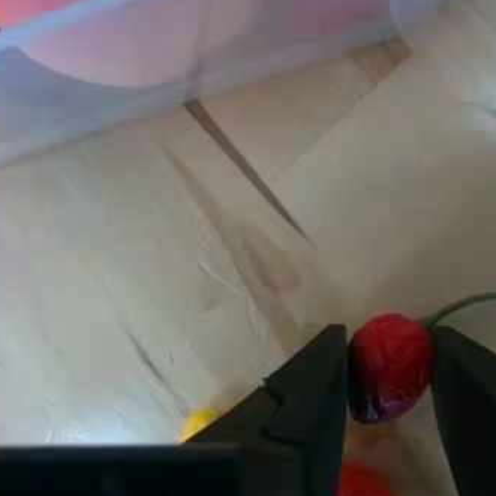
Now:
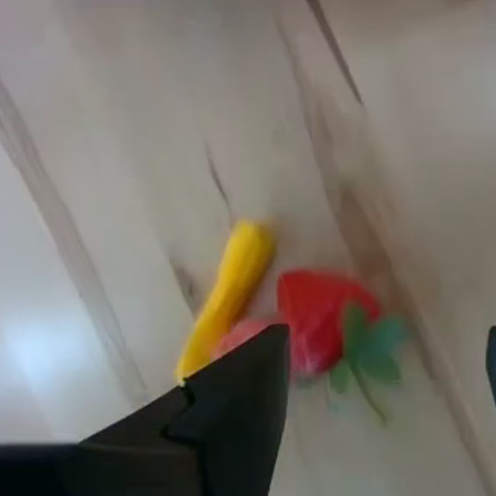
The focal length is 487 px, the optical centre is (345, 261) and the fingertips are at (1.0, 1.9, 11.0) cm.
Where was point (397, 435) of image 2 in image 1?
out of view
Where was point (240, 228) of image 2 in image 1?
[196, 414]
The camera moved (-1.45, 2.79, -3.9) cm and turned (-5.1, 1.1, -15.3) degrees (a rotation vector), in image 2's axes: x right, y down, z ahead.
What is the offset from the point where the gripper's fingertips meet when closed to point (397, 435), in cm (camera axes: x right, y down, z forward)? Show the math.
Same point in image 1: out of view, so can't triangulate
Depth by eye ≈ 16.6 cm
Right of the camera = (x − centre x) × depth ÷ focal length = (397 − 345) × 16.6 ÷ 487 = 1.8 cm
Down from the camera = (y − centre y) × depth ÷ focal length = (435 − 261) × 16.6 ÷ 487 = 5.9 cm
From the fingertips = (right, down, depth) − fingertips = (1.8, 5.9, 16.6) − (1.0, 1.9, 11.0) = (0.8, 4.0, 5.6) cm
Between the fingers? no
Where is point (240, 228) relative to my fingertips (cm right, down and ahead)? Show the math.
Same point in image 1: (196, 414)
Lens distortion: small
Without the rotation = (196, 414) rotated by (5.1, -1.1, 15.3) degrees = (160, 324)
Disparity in y = 324 − 228 = 96 px
Pixels from centre = 324 − 261 = 63 px
Depth = (focal length × move down − pixels from centre × move ahead) ÷ disparity = (487 × 2.79 − 63 × (-3.9)) ÷ 96 = (1358.73 − (-245.7)) ÷ 96 = 1604.43 ÷ 96 = 16.7 cm
Right of the camera = (x − centre x) × depth ÷ focal length = (240 − 345) × 16.7 ÷ 487 = -3.6 cm
Down from the camera = (y − centre y) × depth ÷ focal length = (228 − 261) × 16.7 ÷ 487 = -1.1 cm
From the fingertips = (right, down, depth) − fingertips = (-3.6, -1.1, 16.7) − (1.0, 1.9, 11.0) = (-4.6, -3.0, 5.7) cm
Between the fingers? no
